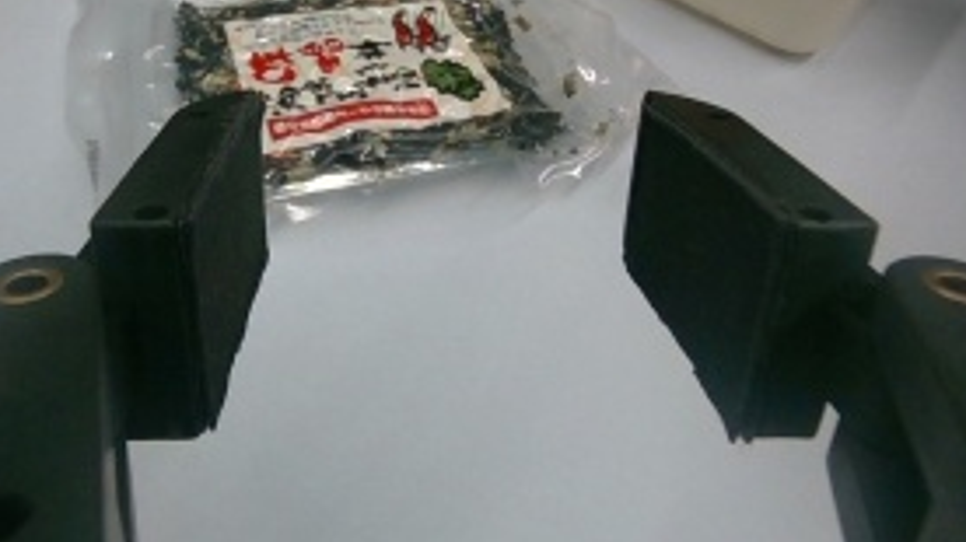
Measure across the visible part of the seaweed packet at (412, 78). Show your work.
Real span ≈ 28.0 cm
Edges: (67, 96), (647, 67)
Span in pixels = √((647 − 67)² + (96 − 67)²) = 581 px
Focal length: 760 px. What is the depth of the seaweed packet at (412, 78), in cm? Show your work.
Distance = focal length × real span / span in pixels = 760 × 28.0 / 581 = 36.6 cm
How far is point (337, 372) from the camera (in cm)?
27.4
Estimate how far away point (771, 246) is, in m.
0.08
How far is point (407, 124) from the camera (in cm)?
34.4
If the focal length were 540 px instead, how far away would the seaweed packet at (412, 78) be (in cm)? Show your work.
Distance = focal length × real span / span in pixels = 540 × 28.0 / 581 = 26.0 cm
